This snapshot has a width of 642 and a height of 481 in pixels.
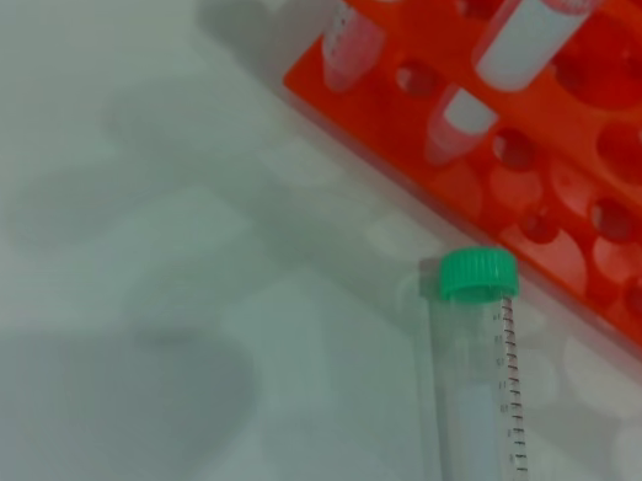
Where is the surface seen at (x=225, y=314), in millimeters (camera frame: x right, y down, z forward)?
(-25, 19, 196)

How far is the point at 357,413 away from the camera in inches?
7.69

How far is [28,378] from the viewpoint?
180 mm

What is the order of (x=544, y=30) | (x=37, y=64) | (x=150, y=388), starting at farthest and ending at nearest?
1. (x=37, y=64)
2. (x=150, y=388)
3. (x=544, y=30)

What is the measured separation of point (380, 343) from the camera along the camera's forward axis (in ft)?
0.667

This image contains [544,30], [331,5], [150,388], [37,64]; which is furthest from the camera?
[331,5]

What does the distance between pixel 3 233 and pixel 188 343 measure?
54 millimetres

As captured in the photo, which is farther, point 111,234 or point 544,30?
point 111,234

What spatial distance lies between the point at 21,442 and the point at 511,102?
138 mm

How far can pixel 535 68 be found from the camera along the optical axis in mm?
166

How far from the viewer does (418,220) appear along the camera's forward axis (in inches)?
8.63

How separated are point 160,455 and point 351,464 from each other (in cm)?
4.7

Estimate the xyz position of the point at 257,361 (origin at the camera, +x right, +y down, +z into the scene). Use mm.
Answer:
(-16, 31, 194)

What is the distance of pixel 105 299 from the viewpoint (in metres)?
0.191

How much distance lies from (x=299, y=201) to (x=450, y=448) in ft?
0.258

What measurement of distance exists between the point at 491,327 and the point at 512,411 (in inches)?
0.92

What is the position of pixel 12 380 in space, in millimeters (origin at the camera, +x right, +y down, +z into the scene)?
(-73, 33, 179)

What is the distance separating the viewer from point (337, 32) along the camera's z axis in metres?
0.194

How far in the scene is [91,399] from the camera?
182mm

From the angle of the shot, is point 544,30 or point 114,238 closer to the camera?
point 544,30

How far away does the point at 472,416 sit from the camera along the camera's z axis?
7.96 inches

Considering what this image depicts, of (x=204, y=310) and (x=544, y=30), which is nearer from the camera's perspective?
(x=544, y=30)

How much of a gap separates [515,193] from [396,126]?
0.040 m
